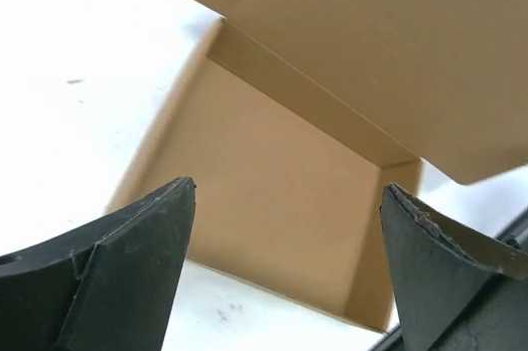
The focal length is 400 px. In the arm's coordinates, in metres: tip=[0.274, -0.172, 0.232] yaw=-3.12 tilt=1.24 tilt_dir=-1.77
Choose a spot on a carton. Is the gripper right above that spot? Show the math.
Carton: pixel (396, 33)
Spot straight below the gripper: (149, 226)
Error right in the image ≈ 0.132 m
Error up in the image ≈ 0.146 m
Image right, in the arm's axes = (cos(yaw), sin(yaw)) = (cos(-3.12), sin(-3.12)) = (-1.000, -0.022)
Image up, in the arm's axes = (-sin(yaw), cos(yaw)) = (0.022, -1.000)
Move = error right × image right + error up × image up = 0.132 × (-1.000, -0.022) + 0.146 × (0.022, -1.000) = (-0.129, -0.149) m
Goal = tip + move = (0.274, -0.172) + (-0.129, -0.149) = (0.145, -0.321) m
Length of the move = √((-0.129)² + (-0.149)²) = 0.197 m
Lined up (within 0.02 m)? 0.197 ≥ 0.02, so no
